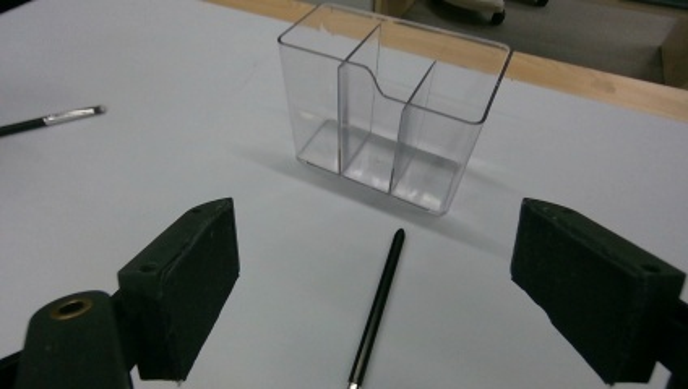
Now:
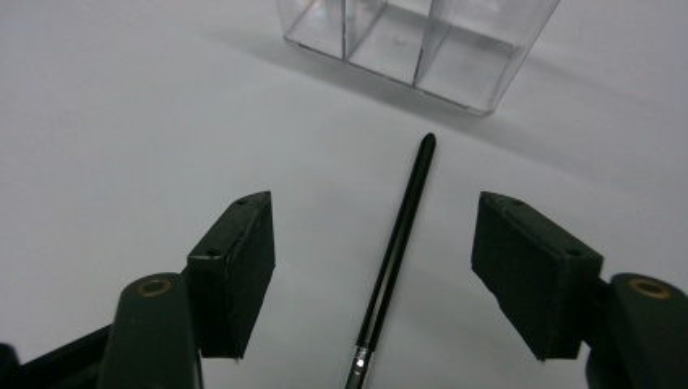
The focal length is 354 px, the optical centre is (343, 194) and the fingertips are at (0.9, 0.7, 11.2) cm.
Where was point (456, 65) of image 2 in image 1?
[420, 178]
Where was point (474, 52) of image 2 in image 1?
[432, 168]
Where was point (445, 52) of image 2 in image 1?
[412, 168]
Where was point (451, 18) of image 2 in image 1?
[416, 144]
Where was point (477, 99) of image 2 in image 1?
[435, 203]
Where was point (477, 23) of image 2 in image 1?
[433, 147]
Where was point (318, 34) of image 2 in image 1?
[321, 154]
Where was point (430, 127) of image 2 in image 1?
[401, 224]
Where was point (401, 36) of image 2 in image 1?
[380, 156]
